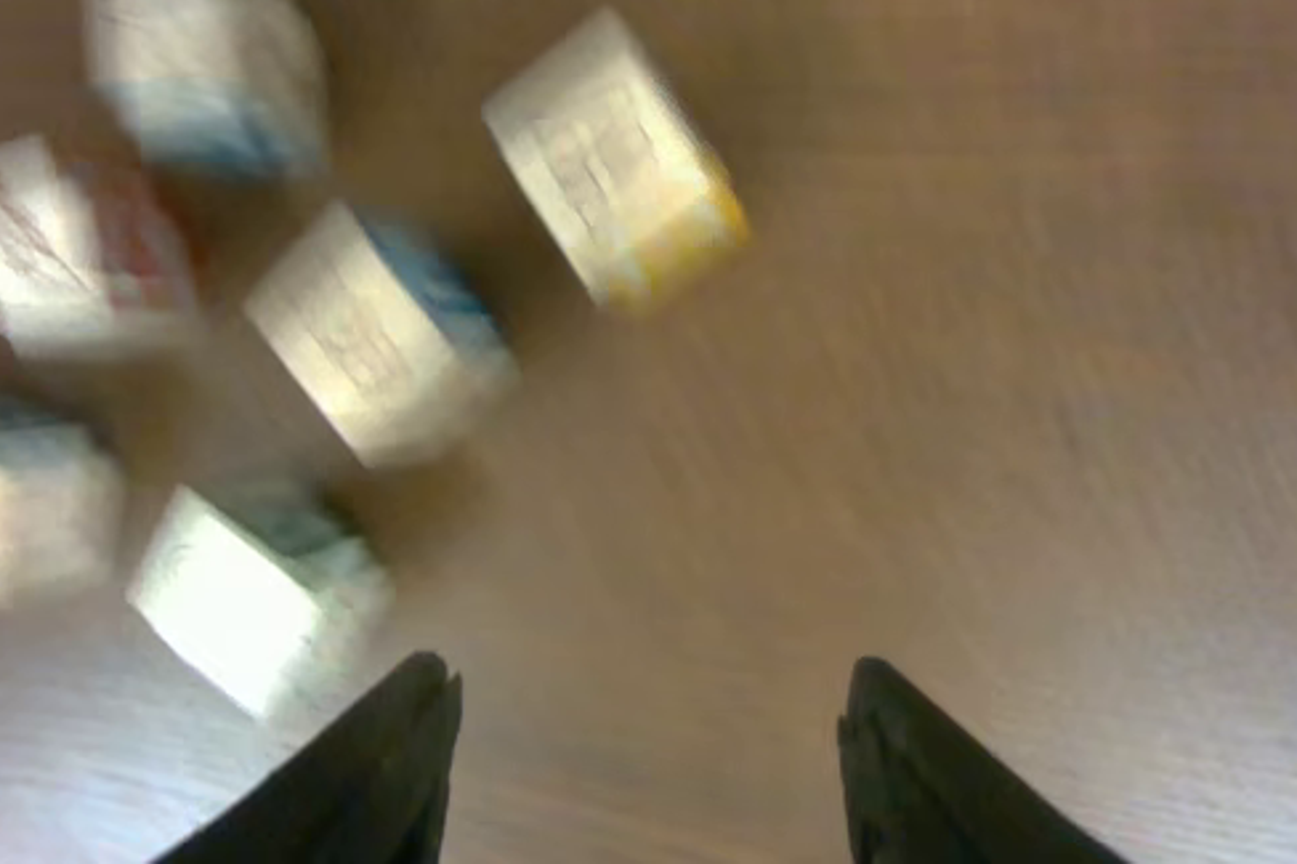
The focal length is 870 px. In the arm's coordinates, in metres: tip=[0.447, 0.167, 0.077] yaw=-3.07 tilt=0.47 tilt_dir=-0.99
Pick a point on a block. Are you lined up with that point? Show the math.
Block: at (617, 171)
Where the gripper would land: (743, 544)
Error right in the picture ≈ -0.019 m
Error up in the picture ≈ 0.070 m
Picture right, in the arm's axes = (cos(yaw), sin(yaw)) = (cos(-3.07), sin(-3.07)) = (-0.997, -0.072)
Picture up, in the arm's axes = (-sin(yaw), cos(yaw)) = (0.072, -0.997)
Move = error right × picture right + error up × picture up = -0.019 × (-0.997, -0.072) + 0.070 × (0.072, -0.997) = (0.024, -0.068) m
Target = tip + move = (0.447, 0.167) + (0.024, -0.068) = (0.471, 0.099) m
Length of the move = √(0.024² + (-0.068)²) = 0.072 m
Lined up (within 0.02 m)? 0.072 ≥ 0.02, so no
